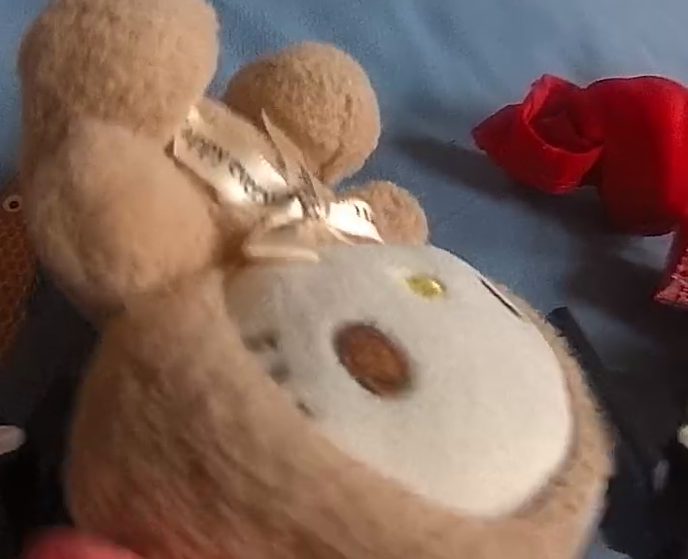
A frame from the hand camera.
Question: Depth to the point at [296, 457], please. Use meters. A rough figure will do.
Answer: 0.06 m

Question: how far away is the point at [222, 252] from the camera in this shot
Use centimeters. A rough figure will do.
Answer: 8 cm

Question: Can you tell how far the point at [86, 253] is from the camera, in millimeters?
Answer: 70 mm

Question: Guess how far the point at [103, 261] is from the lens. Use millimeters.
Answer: 71 mm

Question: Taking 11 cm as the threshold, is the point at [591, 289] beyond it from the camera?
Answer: Yes

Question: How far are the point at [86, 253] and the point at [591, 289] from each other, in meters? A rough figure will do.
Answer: 0.13 m

